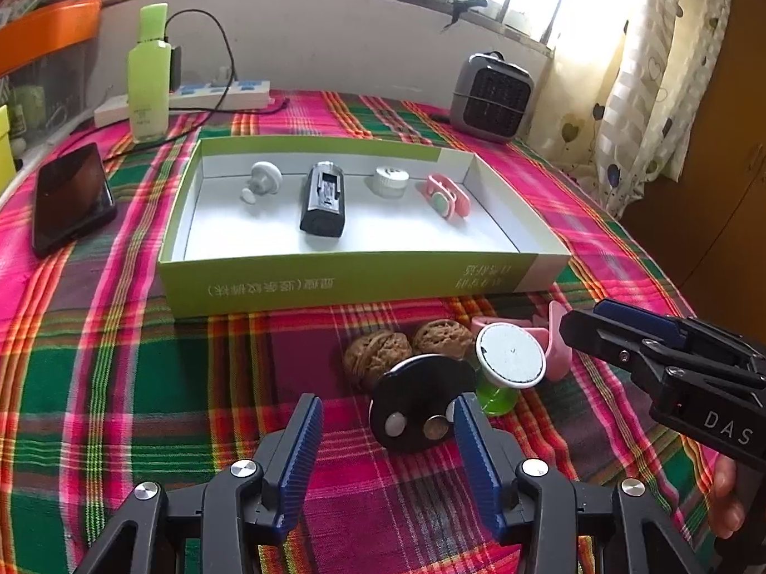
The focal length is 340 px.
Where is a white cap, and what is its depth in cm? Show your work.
Position in the image: (391, 182)
Endpoints: (372, 179), (407, 186)
Size in pixels = sqrt((407 - 372)^2 + (186 - 179)^2) = 36 px
Actual size ≈ 2.8 cm
Distance = focal length * actual size / size in pixels = 340 * 2.8 / 36 = 26.4 cm
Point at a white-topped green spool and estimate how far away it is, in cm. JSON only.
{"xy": [510, 362], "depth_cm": 13.7}
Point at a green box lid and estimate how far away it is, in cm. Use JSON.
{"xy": [332, 282], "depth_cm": 16.1}
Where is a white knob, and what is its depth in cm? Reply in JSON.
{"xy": [263, 179], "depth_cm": 21.4}
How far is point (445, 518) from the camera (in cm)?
11.8
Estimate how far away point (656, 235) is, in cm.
82.7
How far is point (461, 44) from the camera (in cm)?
52.8
